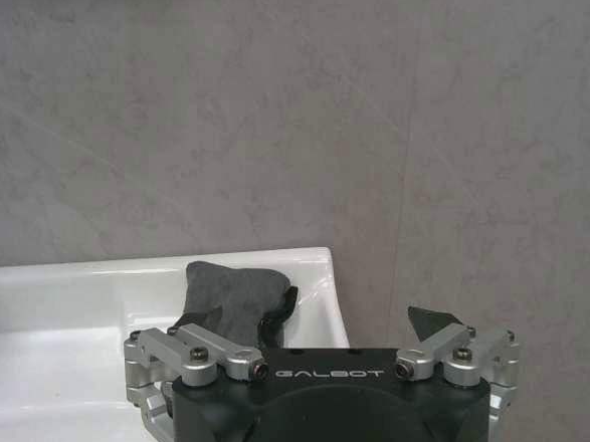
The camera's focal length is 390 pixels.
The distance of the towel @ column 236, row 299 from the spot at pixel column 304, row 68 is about 22.0 centimetres.
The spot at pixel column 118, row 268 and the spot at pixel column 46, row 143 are 13.8 centimetres apart.
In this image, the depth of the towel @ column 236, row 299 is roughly 36.3 centimetres.
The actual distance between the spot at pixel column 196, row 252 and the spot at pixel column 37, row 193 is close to 16.4 centimetres.
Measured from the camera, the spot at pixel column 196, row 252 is 43.4 centimetres away.
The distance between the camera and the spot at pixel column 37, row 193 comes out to 38.2 centimetres.
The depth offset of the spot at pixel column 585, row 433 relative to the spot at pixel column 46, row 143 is 31.6 centimetres.
